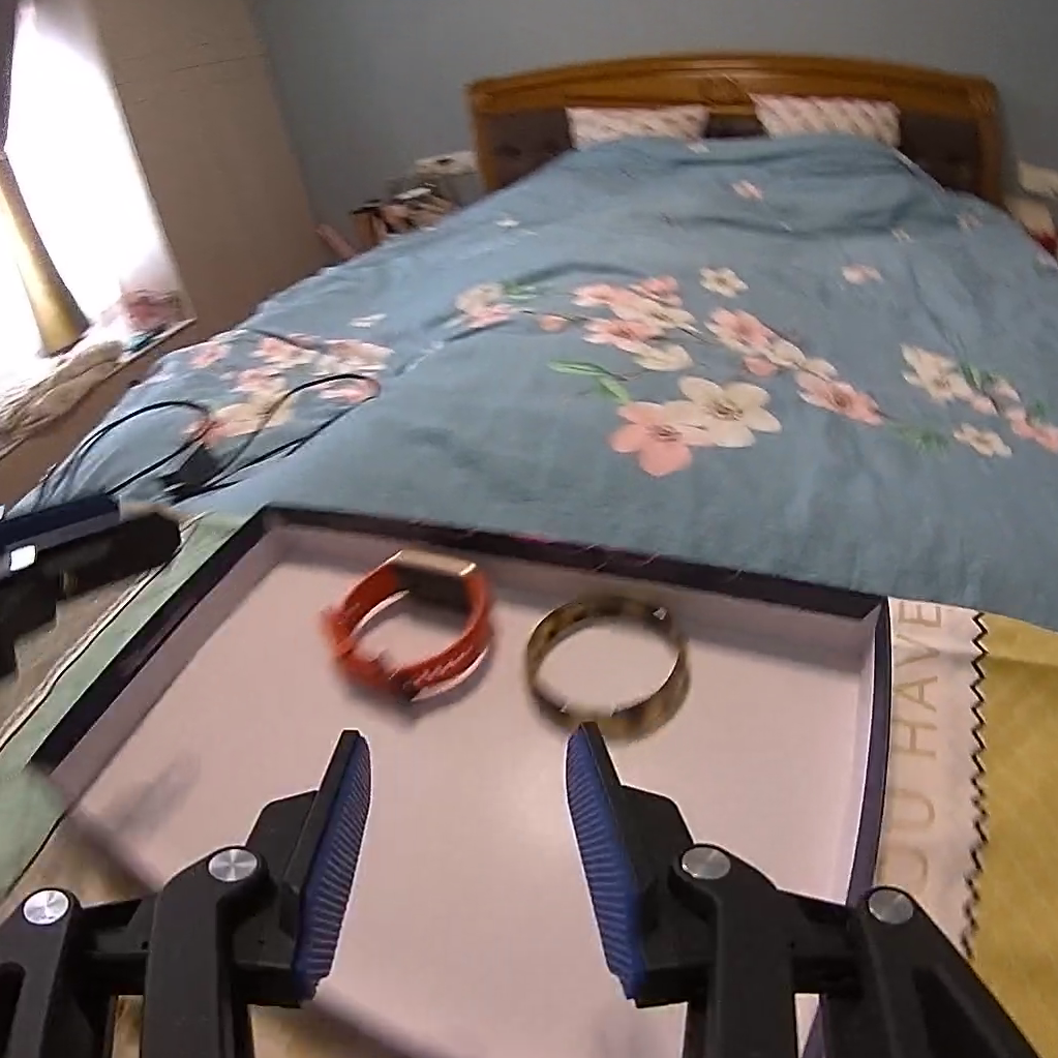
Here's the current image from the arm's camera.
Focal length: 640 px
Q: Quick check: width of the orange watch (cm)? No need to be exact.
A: 7cm
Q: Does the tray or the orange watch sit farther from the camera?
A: the orange watch
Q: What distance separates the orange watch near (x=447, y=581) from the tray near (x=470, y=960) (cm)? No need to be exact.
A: 15cm
